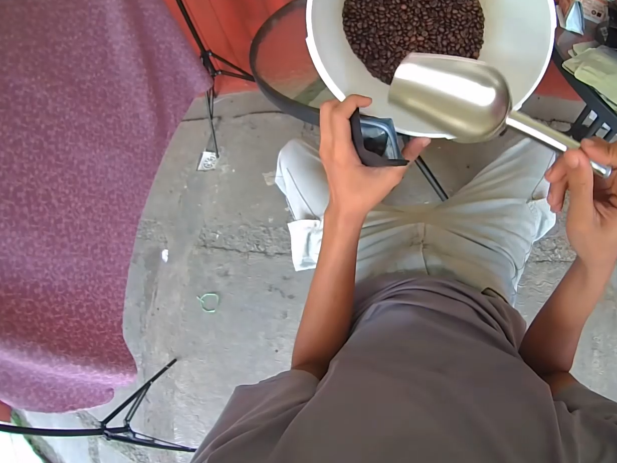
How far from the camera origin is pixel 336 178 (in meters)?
0.308

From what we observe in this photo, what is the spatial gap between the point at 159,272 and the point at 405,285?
3.762 feet

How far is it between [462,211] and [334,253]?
27.9 centimetres

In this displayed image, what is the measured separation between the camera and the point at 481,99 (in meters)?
0.198

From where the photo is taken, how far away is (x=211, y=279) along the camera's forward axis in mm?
1154

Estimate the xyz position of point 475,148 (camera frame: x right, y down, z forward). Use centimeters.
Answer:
(62.5, -31.4, 101.8)

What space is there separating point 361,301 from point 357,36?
0.364 metres

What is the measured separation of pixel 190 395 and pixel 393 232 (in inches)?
39.86

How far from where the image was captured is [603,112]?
34.9 cm

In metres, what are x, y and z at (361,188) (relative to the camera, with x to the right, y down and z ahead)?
(0.054, -0.044, 0.312)

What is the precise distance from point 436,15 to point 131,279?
1.422 m

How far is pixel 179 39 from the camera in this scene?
0.929 meters

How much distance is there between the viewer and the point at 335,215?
33.9cm

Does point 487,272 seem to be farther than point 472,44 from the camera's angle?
Yes

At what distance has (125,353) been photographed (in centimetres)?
68.5

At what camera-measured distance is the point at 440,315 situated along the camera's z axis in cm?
33.1

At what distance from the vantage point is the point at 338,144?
11.13 inches

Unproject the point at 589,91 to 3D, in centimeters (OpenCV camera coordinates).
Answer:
(50.9, -25.9, 34.7)

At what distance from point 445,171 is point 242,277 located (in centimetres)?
85.7
